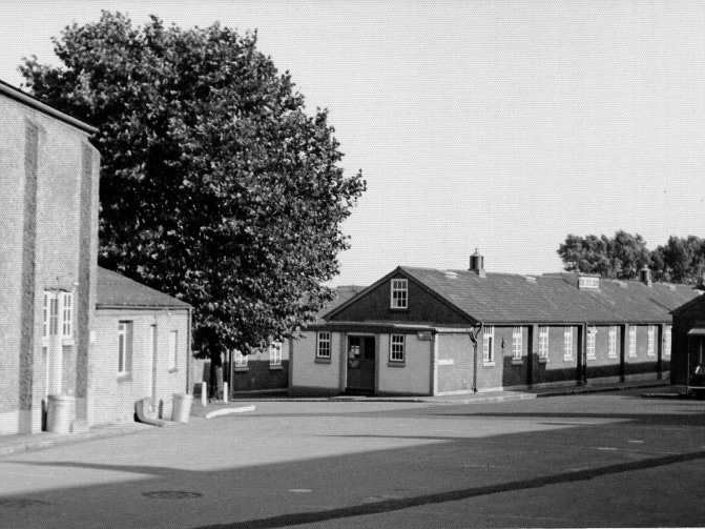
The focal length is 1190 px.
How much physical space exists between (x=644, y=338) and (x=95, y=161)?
53.2m

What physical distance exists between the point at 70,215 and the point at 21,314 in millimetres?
3931

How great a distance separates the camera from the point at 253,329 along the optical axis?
4221 cm

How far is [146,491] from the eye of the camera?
59.6ft

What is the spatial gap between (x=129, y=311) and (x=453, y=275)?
3218cm

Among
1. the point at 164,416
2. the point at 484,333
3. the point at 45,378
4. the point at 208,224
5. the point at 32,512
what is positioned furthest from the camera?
the point at 484,333

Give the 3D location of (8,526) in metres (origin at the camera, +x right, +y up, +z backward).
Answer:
(-4.24, -3.23, -14.71)

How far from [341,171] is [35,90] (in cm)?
1184

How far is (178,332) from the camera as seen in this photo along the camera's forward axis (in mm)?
36036

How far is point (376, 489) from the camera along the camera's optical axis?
19107 mm

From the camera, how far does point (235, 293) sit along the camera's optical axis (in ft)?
136

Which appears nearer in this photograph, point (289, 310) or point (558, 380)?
point (289, 310)

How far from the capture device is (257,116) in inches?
1677

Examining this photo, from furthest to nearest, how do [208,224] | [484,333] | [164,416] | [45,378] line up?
[484,333] → [208,224] → [164,416] → [45,378]

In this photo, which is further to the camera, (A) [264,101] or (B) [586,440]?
(A) [264,101]

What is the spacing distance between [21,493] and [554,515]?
25.4 ft

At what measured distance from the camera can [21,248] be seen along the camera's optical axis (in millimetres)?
26268

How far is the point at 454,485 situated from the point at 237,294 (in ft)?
73.6

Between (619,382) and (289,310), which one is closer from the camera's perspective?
(289,310)

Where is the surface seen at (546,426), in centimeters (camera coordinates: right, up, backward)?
(555, -462, -3393)

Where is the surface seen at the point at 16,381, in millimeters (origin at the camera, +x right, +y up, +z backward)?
(-7350, -2550, -26065)

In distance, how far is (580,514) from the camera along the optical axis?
16776 millimetres

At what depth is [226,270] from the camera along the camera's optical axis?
4137 cm
